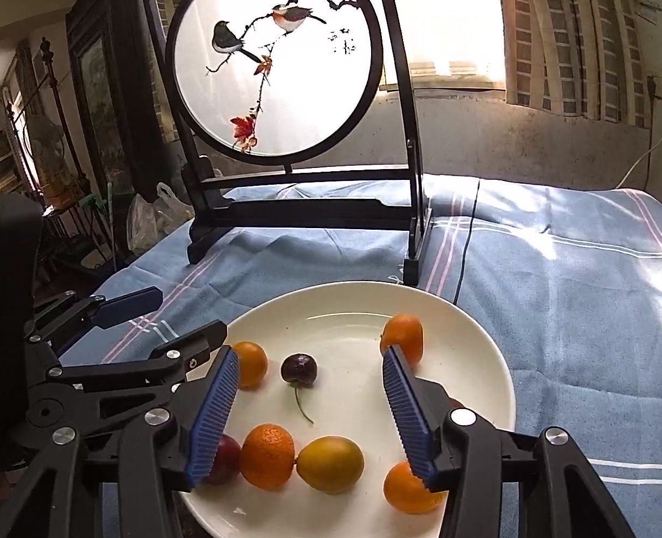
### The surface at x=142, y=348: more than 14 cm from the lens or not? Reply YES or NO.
YES

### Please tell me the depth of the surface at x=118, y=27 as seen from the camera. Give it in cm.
The depth is 99.3 cm.

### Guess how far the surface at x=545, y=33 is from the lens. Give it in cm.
Its depth is about 51.0 cm.

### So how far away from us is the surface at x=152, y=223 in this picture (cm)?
About 118.6 cm from the camera.

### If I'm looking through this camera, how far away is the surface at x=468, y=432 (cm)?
Maybe 7.1 cm.

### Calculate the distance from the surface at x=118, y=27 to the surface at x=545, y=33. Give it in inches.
That's roughly 65.0 in.

